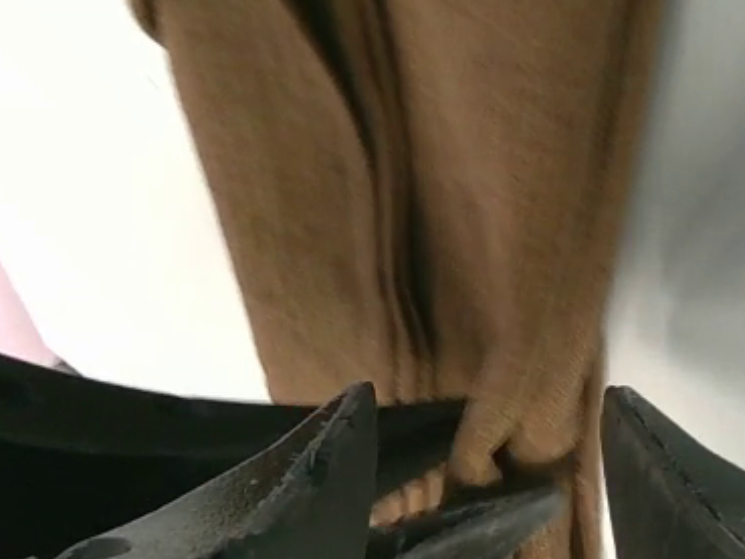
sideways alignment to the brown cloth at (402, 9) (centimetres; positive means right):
-1.6
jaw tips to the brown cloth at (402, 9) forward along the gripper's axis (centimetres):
5.8
